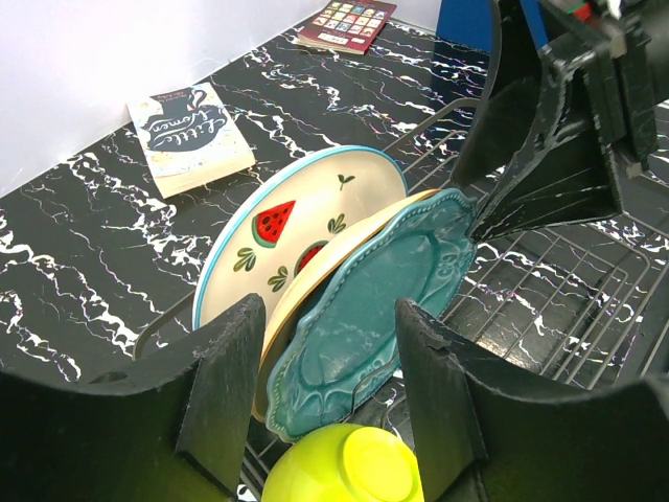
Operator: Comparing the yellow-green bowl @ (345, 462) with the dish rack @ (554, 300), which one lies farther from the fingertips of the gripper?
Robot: the dish rack
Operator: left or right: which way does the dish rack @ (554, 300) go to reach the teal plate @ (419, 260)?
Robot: left
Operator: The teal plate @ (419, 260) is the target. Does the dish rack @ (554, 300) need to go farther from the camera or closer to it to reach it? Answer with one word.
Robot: closer
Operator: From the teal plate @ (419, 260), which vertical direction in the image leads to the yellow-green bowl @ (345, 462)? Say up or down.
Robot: down
